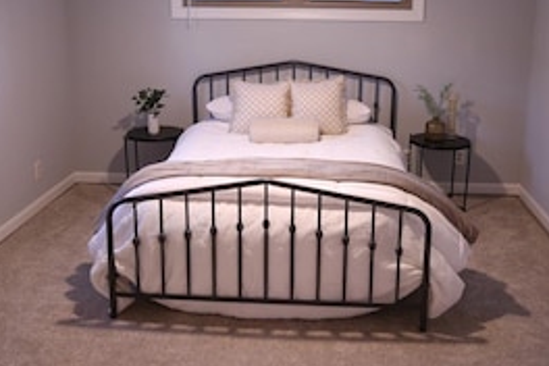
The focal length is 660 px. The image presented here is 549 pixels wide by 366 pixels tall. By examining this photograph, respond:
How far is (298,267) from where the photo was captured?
10.5ft

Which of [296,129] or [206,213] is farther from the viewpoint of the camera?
[296,129]

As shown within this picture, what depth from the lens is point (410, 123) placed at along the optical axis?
5.02 m

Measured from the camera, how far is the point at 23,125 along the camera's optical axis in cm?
448

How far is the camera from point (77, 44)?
511 cm

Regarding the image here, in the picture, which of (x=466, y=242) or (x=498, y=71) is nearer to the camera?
(x=466, y=242)

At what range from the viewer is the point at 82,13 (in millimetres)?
5026

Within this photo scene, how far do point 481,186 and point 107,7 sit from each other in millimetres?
3195

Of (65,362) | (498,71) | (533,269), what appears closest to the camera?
(65,362)

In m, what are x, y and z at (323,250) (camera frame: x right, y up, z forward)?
(0.23, -0.31, 3.16)

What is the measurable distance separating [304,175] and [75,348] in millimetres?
1325

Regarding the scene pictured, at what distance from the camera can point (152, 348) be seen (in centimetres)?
309

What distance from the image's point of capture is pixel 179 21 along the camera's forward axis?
4.99 m

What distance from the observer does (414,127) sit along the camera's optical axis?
503 cm

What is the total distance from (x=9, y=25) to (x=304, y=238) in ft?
8.10

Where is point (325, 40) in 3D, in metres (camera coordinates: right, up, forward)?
(0.39, 1.09, 4.94)

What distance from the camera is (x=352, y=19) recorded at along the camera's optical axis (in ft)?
16.0

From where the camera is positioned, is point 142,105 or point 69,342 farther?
point 142,105

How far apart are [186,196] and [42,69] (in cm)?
215

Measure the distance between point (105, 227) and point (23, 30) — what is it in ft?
6.12

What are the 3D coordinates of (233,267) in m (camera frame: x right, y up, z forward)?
(-0.19, -0.40, 3.25)

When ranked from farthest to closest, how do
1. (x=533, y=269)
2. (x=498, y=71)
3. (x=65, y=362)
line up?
1. (x=498, y=71)
2. (x=533, y=269)
3. (x=65, y=362)

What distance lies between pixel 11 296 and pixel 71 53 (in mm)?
2244
